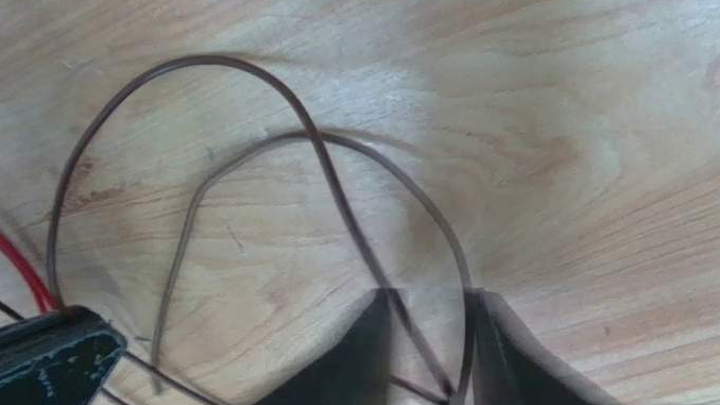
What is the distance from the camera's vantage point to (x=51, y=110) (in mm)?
159

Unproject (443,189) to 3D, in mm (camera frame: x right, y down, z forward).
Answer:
(18, -3, 144)

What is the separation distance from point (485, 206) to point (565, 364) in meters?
0.046

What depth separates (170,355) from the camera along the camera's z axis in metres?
0.187

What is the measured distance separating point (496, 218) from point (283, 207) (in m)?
0.048

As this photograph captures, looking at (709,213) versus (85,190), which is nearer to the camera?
(709,213)

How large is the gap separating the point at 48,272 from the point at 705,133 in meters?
0.159

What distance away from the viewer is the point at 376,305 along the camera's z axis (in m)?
0.150

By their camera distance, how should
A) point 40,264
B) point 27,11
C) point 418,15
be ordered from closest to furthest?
1. point 418,15
2. point 27,11
3. point 40,264

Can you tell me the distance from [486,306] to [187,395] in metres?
0.099

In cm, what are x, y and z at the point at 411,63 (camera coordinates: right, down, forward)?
(1.0, -2.7, 13.3)

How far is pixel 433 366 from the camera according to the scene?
0.550ft

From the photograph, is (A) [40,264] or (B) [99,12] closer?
(B) [99,12]

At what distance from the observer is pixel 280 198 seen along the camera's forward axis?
0.155 metres

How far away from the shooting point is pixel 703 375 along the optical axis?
5.90 inches

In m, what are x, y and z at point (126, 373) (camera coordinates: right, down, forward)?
(-0.064, 0.048, 0.195)

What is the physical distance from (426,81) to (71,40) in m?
0.074

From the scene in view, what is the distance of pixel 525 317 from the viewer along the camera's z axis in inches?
6.07

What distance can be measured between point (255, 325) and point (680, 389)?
105 mm

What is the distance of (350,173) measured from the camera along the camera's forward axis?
0.485 feet

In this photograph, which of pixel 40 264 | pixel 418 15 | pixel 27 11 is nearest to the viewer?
pixel 418 15

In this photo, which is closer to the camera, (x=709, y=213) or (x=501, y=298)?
(x=709, y=213)

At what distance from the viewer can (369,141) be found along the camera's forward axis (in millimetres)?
143
